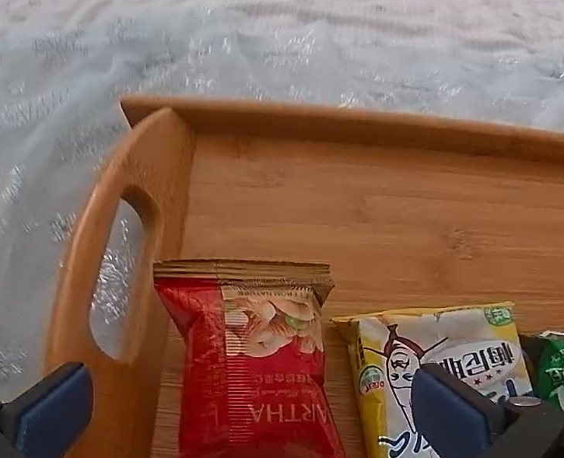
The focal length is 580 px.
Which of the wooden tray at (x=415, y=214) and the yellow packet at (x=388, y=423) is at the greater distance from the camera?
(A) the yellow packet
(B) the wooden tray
B
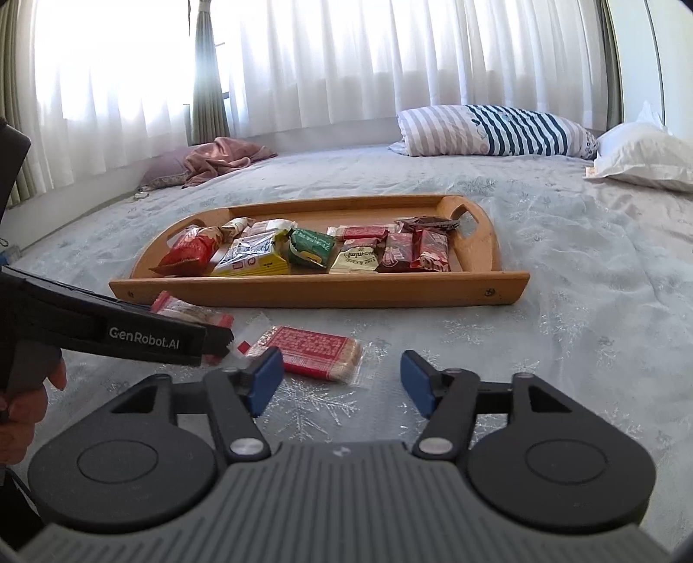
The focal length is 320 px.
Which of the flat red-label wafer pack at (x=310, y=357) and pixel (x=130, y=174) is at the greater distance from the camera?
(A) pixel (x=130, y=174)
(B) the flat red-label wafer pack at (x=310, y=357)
A
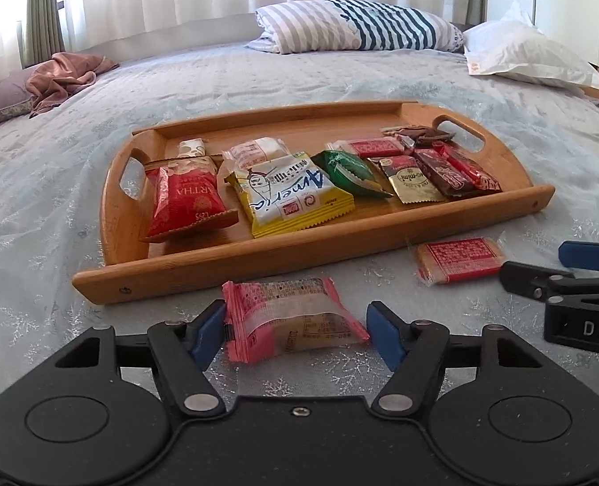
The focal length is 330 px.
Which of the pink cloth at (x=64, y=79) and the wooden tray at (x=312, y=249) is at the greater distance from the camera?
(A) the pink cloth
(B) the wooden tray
A
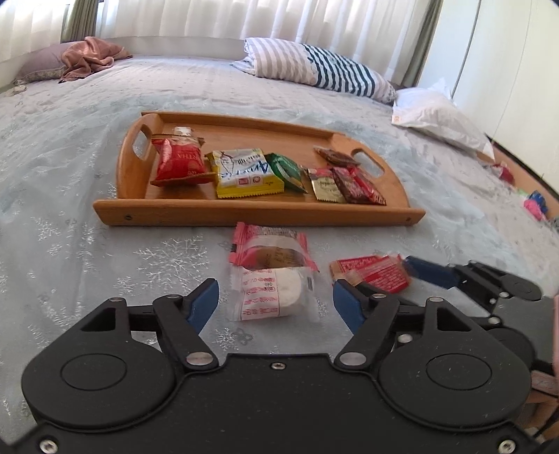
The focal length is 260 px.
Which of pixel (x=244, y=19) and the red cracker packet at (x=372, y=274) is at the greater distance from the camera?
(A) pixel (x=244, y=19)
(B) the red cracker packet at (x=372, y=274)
A
